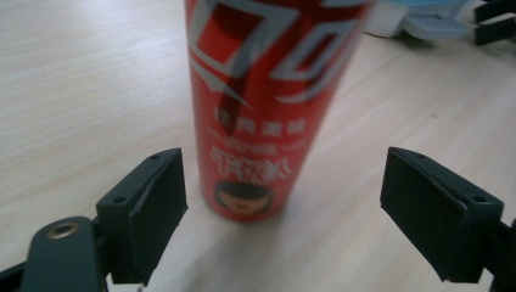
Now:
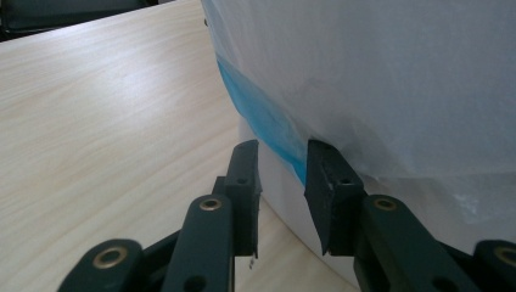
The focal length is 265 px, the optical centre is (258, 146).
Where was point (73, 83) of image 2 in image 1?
out of view
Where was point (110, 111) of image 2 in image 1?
out of view
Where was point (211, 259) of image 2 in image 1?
on the gripper
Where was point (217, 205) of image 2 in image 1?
on the gripper
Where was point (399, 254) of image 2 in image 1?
on the gripper
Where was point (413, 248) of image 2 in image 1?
on the gripper
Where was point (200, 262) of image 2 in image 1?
on the gripper
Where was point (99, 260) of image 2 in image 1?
on the gripper
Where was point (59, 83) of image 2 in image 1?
out of view
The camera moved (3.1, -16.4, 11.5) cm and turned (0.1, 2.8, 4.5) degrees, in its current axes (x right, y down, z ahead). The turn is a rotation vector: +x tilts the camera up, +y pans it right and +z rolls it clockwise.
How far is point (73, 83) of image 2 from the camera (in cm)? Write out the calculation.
In image 1: out of view, so can't triangulate
Estimated depth ≈ 24.0 cm
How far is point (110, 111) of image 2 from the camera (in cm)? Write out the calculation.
In image 1: out of view, so can't triangulate
Estimated depth ≈ 22.3 cm
